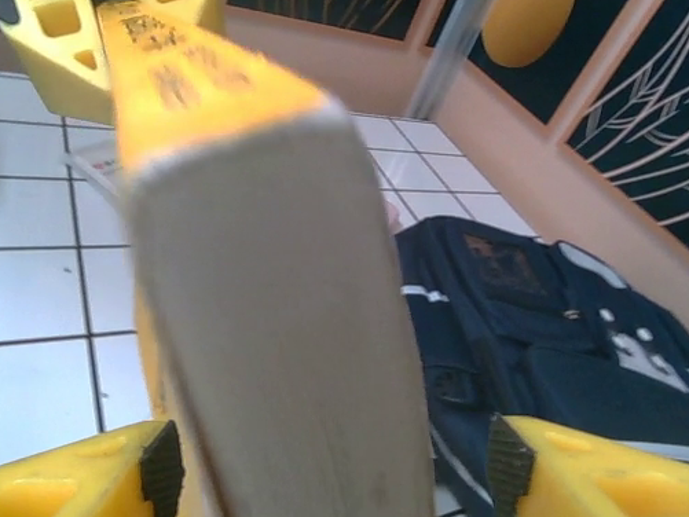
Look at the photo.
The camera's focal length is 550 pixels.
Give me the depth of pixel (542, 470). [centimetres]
7.4
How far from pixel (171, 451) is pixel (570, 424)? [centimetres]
35.8
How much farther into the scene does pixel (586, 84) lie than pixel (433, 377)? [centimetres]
31.4
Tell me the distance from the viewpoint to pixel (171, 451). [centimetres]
9.0
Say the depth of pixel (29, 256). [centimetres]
44.3
